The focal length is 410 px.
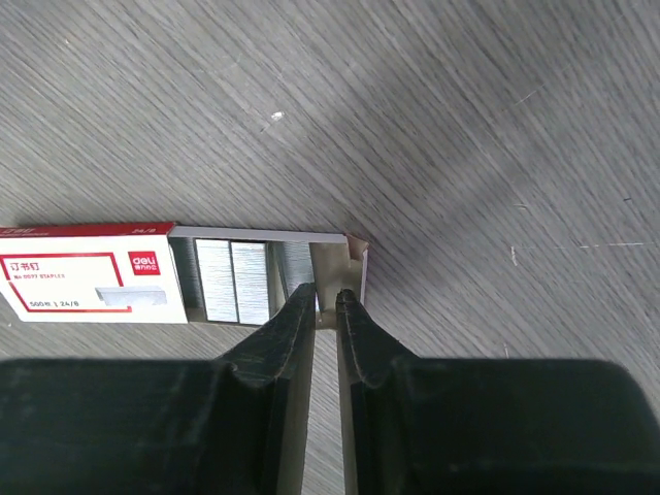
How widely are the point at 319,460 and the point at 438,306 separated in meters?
0.112

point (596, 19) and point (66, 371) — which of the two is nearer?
point (66, 371)

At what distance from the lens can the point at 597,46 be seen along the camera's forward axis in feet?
0.371

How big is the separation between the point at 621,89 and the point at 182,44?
0.131m

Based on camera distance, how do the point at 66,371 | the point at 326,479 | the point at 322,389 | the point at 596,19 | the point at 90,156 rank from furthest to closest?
the point at 326,479, the point at 322,389, the point at 90,156, the point at 596,19, the point at 66,371

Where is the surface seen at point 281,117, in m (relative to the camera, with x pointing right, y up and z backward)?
(-0.016, 0.041, -0.129)

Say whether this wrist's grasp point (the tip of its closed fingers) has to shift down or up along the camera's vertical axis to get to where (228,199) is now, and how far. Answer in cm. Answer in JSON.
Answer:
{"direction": "up", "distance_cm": 3.5}

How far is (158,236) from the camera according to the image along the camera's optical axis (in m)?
0.140

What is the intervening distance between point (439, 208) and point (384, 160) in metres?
0.026

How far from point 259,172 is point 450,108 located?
65 millimetres

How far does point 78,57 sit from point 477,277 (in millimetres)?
153

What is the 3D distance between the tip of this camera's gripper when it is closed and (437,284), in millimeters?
43

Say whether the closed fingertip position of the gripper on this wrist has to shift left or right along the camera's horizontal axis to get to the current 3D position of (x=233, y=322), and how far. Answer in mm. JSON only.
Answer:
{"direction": "left", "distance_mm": 36}

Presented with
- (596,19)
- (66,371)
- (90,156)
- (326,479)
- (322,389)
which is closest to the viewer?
(66,371)

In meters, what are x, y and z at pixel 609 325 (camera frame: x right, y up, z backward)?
(0.109, -0.031, -0.157)

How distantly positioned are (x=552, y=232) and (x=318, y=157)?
0.281 feet

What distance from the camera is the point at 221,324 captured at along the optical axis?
0.162 m

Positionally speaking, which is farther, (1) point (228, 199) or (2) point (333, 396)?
(2) point (333, 396)

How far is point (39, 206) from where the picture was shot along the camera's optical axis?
0.491ft

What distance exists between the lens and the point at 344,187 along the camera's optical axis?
13.8cm

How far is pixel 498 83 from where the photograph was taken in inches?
4.70

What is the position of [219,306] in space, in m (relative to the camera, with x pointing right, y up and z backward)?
(-0.043, -0.023, -0.156)

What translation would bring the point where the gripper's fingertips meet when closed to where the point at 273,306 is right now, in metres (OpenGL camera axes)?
(-0.020, -0.005, -0.008)

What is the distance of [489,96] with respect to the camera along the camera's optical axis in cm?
12.1

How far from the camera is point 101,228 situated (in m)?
0.147

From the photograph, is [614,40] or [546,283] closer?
[614,40]

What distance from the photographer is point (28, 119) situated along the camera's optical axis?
0.134 m
